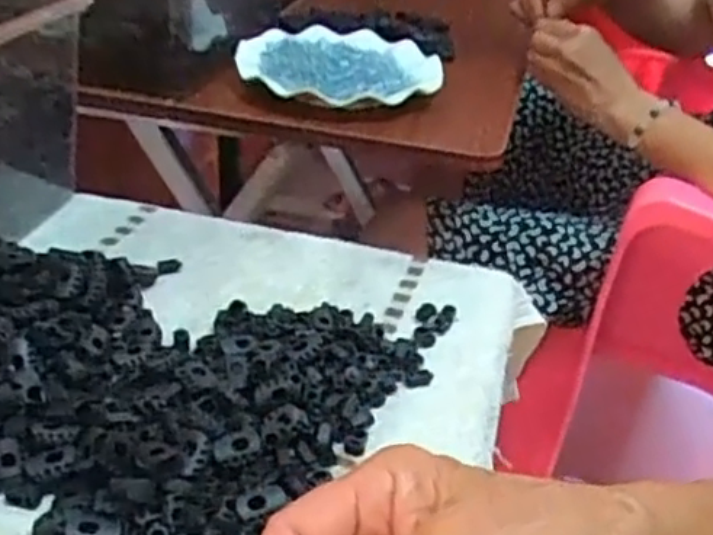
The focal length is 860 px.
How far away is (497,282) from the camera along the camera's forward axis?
57.8 centimetres

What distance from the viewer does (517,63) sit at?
3.016 ft

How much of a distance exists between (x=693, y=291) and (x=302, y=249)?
40.8 cm

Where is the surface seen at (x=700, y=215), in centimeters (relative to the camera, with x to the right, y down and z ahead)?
(29.0, -4.3, 70.7)

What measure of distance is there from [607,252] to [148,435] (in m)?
0.550

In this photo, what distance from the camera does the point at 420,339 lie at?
51.0 cm

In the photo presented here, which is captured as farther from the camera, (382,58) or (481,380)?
(382,58)

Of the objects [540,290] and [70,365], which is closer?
[70,365]

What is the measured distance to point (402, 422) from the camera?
451 millimetres

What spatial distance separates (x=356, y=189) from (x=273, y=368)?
2.803 ft

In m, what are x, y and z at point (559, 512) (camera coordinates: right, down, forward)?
(0.068, 0.082, 0.280)

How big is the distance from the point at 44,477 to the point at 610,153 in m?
0.846

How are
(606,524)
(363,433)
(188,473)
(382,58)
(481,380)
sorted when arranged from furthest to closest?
(382,58)
(481,380)
(363,433)
(188,473)
(606,524)

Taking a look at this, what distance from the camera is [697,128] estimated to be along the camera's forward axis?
29.70 inches

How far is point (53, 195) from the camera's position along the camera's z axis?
25.41 inches

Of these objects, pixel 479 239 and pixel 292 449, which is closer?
pixel 292 449

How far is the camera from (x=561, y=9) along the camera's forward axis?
0.858 meters

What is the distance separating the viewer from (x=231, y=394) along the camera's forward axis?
43.0 centimetres

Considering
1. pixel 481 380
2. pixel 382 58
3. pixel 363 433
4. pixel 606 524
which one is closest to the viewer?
pixel 606 524

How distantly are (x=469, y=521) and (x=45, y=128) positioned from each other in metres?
0.445

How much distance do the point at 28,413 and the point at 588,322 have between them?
56.6 centimetres

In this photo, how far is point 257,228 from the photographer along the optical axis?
24.33 inches

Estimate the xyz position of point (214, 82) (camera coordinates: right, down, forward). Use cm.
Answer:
(-12.3, -16.1, 77.1)
